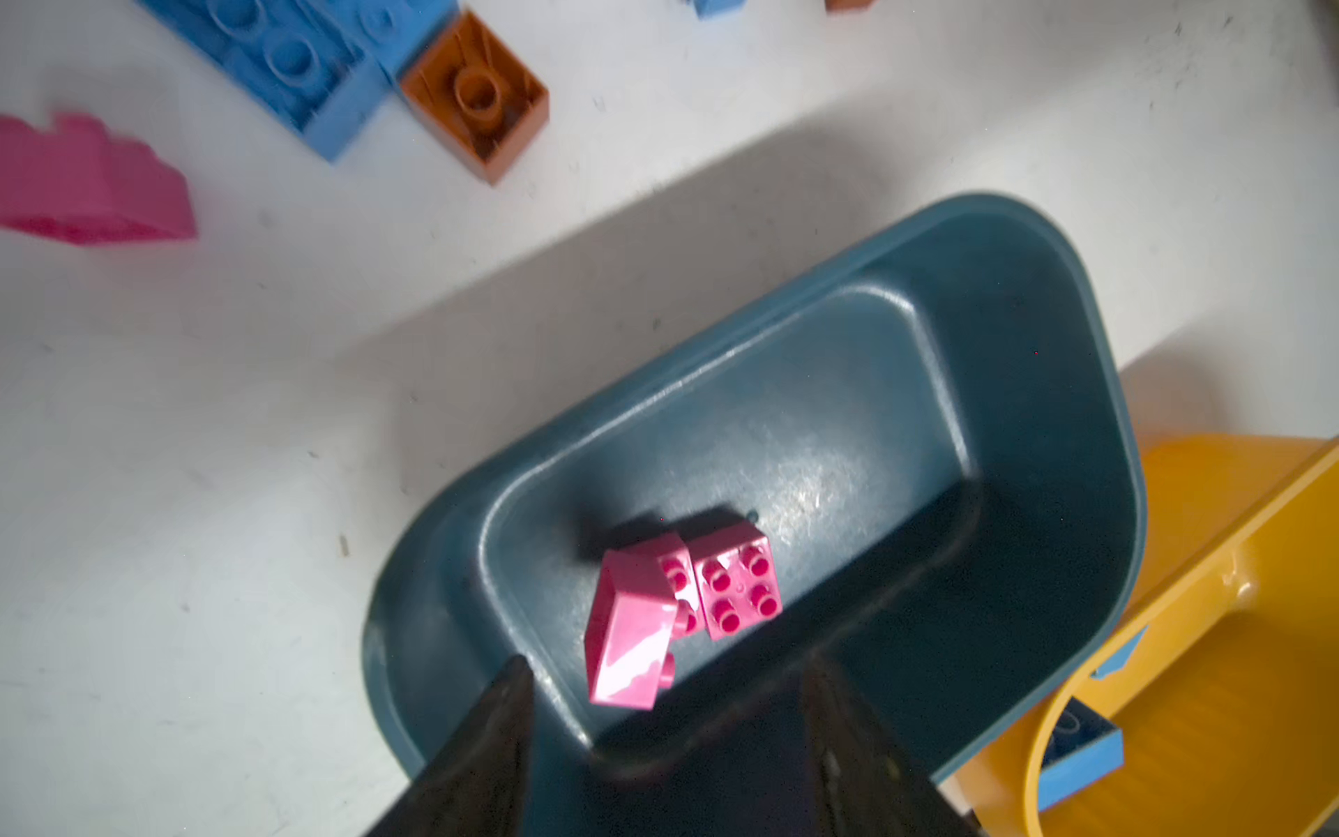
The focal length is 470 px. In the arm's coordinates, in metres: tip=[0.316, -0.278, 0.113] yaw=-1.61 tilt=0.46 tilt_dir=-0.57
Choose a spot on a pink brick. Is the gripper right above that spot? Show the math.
Pink brick: at (629, 643)
Spot straight below the gripper: (624, 579)
Gap right in the picture ≈ 0.000 m
Gap up in the picture ≈ -0.016 m
Picture right, in the arm's axes = (cos(yaw), sin(yaw)) = (cos(-1.61), sin(-1.61)) = (-0.039, -0.999)
Picture up, in the arm's axes = (-sin(yaw), cos(yaw)) = (0.999, -0.039)
Move = gap right × picture right + gap up × picture up = 0.000 × (-0.039, -0.999) + (-0.016) × (0.999, -0.039) = (-0.016, 0.001) m
Goal = tip + move = (0.316, -0.278) + (-0.016, 0.001) = (0.300, -0.277) m
Length of the move = √((-0.016)² + 0.001²) = 0.016 m
Lined up (within 0.02 m)? 0.016 < 0.02, so yes
